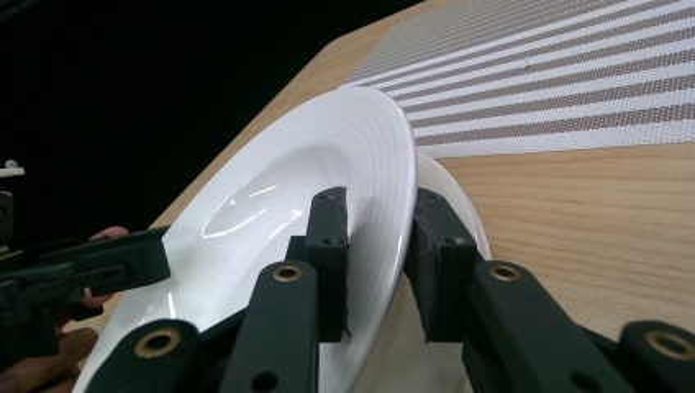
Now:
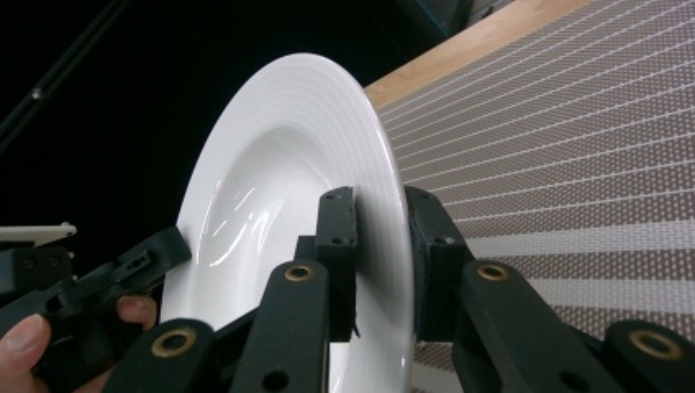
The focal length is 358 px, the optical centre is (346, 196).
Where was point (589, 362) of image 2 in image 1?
on the gripper
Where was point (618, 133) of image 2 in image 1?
out of view
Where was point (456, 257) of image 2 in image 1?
on the gripper
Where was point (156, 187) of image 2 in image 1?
[186, 83]
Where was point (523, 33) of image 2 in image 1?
out of view
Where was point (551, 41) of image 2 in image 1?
out of view
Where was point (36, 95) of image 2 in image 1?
out of view
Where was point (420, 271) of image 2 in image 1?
on the gripper
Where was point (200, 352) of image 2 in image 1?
on the gripper
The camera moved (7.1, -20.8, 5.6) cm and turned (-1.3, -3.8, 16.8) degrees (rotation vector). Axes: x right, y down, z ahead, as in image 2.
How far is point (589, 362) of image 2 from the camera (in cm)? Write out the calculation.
Match in image 1: it moves with the camera, so can't triangulate
Estimated depth ≈ 4.9 cm
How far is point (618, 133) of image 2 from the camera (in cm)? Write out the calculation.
Match in image 1: out of view, so can't triangulate
Estimated depth ≈ 16.1 cm
